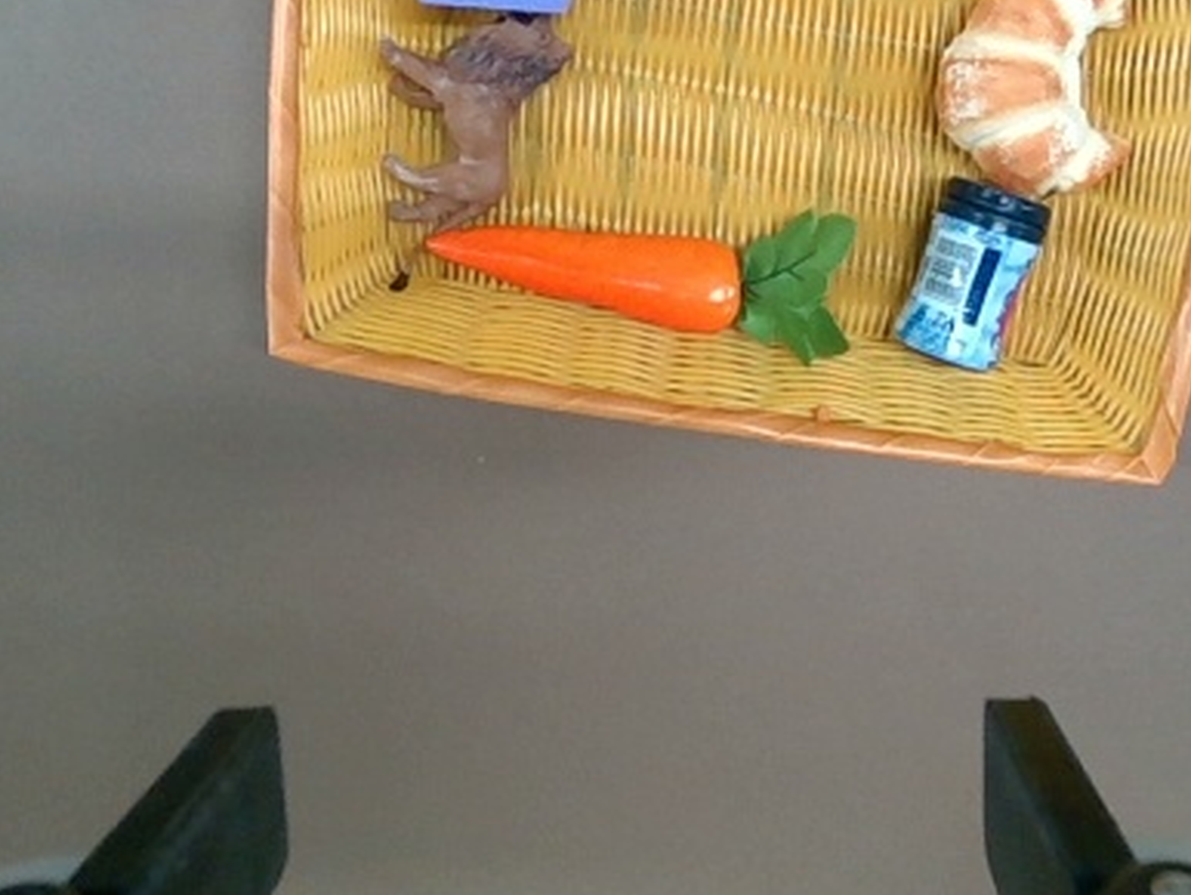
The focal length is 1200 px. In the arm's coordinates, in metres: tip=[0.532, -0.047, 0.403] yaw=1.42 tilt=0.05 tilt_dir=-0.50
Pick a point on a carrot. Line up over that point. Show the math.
Carrot: pixel (686, 282)
Where the gripper would land: (697, 286)
Offset right in the image ≈ -0.004 m
Offset up in the image ≈ 0.001 m
Image right, in the arm's axes = (cos(yaw), sin(yaw)) = (cos(1.42), sin(1.42)) = (0.150, 0.989)
Image up, in the arm's axes = (-sin(yaw), cos(yaw)) = (-0.989, 0.150)
Move = offset right × image right + offset up × image up = -0.004 × (0.150, 0.989) + 0.001 × (-0.989, 0.150) = (-0.002, -0.004) m
Goal = tip + move = (0.532, -0.047) + (-0.002, -0.004) = (0.530, -0.051) m
Distance to move = √((-0.002)² + (-0.004)²) = 0.004 m
Already lined up (within 0.02 m)? 0.004 < 0.02, so yes
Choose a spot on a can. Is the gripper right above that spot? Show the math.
Can: pixel (988, 233)
Where the gripper would land: (697, 286)
Offset right in the image ≈ 0.125 m
Offset up in the image ≈ 0.024 m
Image right, in the arm's axes = (cos(yaw), sin(yaw)) = (cos(1.42), sin(1.42)) = (0.150, 0.989)
Image up, in the arm's axes = (-sin(yaw), cos(yaw)) = (-0.989, 0.150)
Move = offset right × image right + offset up × image up = 0.125 × (0.150, 0.989) + 0.024 × (-0.989, 0.150) = (-0.005, 0.127) m
Goal = tip + move = (0.532, -0.047) + (-0.005, 0.127) = (0.527, 0.080) m
Distance to move = √((-0.005)² + 0.127²) = 0.127 m
Lined up (within 0.02 m)? 0.127 ≥ 0.02, so no
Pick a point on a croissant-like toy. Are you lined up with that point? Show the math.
Croissant-like toy: pixel (1007, 94)
Where the gripper would land: (697, 286)
Offset right in the image ≈ 0.131 m
Offset up in the image ≈ 0.083 m
Image right, in the arm's axes = (cos(yaw), sin(yaw)) = (cos(1.42), sin(1.42)) = (0.150, 0.989)
Image up, in the arm's axes = (-sin(yaw), cos(yaw)) = (-0.989, 0.150)
Move = offset right × image right + offset up × image up = 0.131 × (0.150, 0.989) + 0.083 × (-0.989, 0.150) = (-0.062, 0.142) m
Goal = tip + move = (0.532, -0.047) + (-0.062, 0.142) = (0.470, 0.095) m
Distance to move = √((-0.062)² + 0.142²) = 0.155 m
Lined up (within 0.02 m)? 0.155 ≥ 0.02, so no
